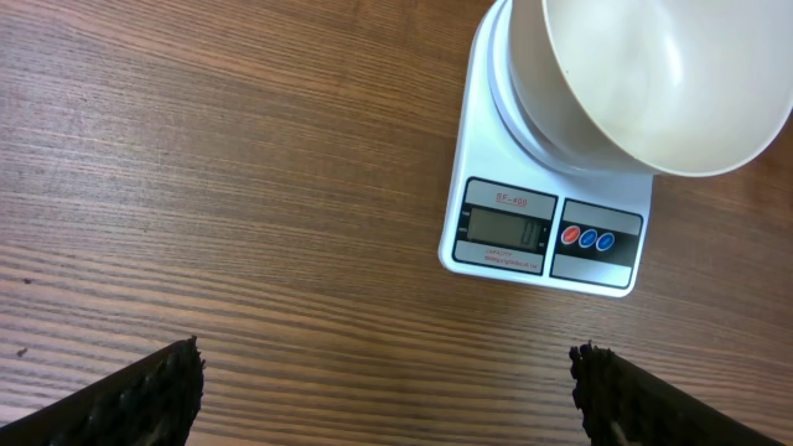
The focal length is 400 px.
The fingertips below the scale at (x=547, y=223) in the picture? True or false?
true
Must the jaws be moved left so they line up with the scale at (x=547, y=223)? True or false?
false
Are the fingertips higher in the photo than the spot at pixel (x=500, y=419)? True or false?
true
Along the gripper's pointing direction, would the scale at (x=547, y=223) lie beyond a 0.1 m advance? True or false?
true
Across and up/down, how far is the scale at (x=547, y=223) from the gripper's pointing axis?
right 0.100 m, down 0.046 m
